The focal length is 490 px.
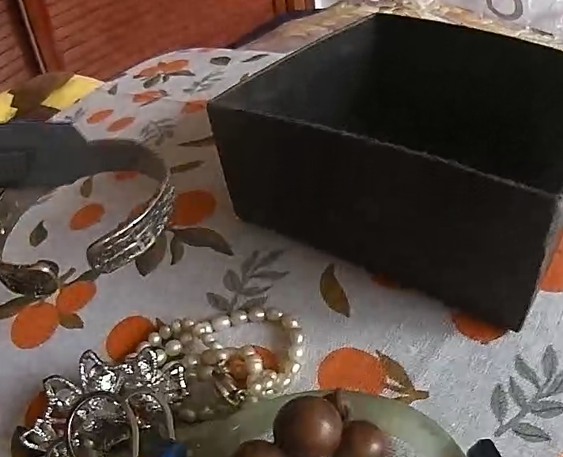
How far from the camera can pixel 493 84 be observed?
8.52 inches

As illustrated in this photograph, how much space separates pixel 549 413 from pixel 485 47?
17.1cm

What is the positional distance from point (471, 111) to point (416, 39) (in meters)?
0.047

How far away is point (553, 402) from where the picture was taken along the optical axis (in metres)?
0.124

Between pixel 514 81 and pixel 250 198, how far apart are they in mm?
136

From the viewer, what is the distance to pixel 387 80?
0.831ft

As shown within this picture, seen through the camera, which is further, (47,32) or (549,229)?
(47,32)

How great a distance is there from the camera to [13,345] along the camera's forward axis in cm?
17.9

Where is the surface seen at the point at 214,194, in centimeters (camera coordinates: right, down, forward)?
(-3.2, -1.7, 23.2)

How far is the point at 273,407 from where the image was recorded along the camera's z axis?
0.399ft

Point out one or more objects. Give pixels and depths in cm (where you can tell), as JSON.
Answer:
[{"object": "silver flower brooch", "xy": [99, 409], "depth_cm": 13.6}, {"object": "pearl strand", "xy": [233, 346]}]

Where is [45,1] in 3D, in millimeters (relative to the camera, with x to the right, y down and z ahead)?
(-431, -435, 751)

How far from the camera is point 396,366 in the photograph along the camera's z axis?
144 millimetres

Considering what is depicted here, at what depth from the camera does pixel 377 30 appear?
0.794 feet

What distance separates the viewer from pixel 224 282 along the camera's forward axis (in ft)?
0.607

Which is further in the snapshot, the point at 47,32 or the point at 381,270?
the point at 47,32

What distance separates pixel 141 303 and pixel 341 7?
1275mm

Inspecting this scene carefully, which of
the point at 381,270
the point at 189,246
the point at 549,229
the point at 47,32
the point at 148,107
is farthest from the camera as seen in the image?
the point at 47,32
